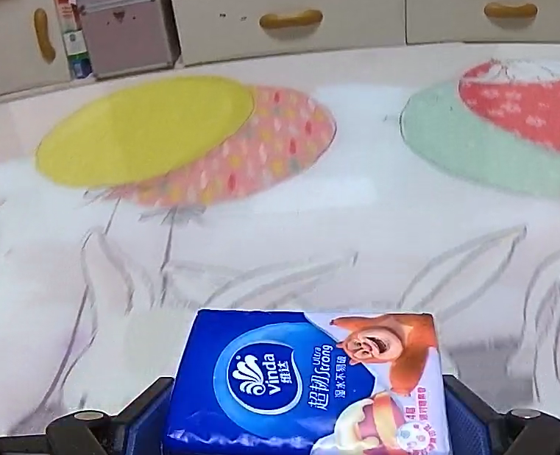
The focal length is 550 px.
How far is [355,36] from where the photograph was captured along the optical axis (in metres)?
1.095

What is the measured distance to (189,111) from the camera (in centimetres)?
31.1

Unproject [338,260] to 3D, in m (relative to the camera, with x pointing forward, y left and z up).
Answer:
(0.198, -0.021, -0.012)

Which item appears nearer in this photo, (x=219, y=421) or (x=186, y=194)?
(x=219, y=421)

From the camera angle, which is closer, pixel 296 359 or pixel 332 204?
pixel 296 359

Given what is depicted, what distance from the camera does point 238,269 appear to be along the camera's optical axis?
0.201 m

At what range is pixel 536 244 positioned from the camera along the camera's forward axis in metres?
0.191

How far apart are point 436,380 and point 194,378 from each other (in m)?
0.059

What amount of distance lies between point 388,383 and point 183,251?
0.367ft

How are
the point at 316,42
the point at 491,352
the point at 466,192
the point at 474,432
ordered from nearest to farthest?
the point at 474,432, the point at 491,352, the point at 466,192, the point at 316,42

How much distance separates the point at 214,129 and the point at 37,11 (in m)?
1.095

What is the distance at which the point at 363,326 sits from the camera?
0.138 m

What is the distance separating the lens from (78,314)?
0.191 metres

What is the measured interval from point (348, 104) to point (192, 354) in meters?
0.198

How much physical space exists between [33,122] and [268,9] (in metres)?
0.835

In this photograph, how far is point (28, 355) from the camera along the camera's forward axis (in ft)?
0.581

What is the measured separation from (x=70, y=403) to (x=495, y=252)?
15.5 cm

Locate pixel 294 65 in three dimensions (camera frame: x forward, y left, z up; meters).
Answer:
(0.351, -0.009, 0.106)

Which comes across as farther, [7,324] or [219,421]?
[7,324]

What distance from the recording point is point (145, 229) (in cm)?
22.8

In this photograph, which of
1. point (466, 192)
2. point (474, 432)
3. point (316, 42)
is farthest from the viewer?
point (316, 42)

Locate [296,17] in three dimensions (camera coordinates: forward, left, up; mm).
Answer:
(1074, -31, 429)

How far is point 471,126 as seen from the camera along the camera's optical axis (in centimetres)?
26.8
